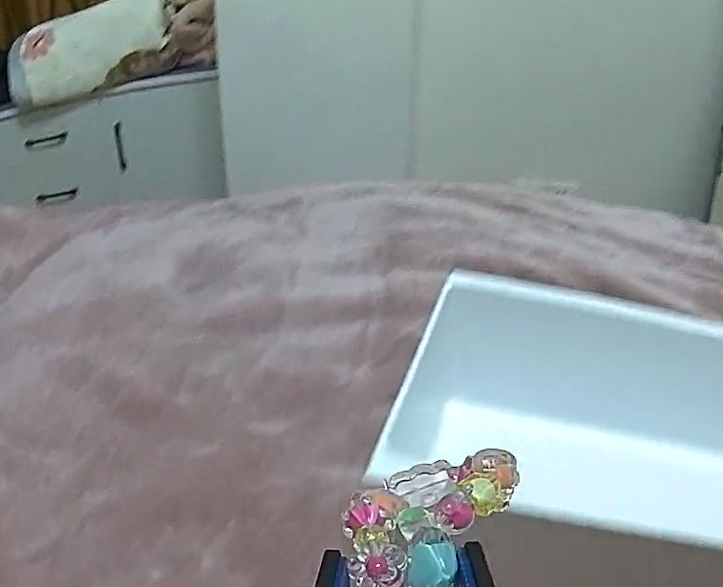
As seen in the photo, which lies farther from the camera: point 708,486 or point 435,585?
point 708,486
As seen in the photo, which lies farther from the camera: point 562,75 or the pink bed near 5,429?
point 562,75
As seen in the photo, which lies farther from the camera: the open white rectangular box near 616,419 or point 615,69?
point 615,69
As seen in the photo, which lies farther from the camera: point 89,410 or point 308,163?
point 308,163
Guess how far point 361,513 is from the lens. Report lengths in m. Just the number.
0.114
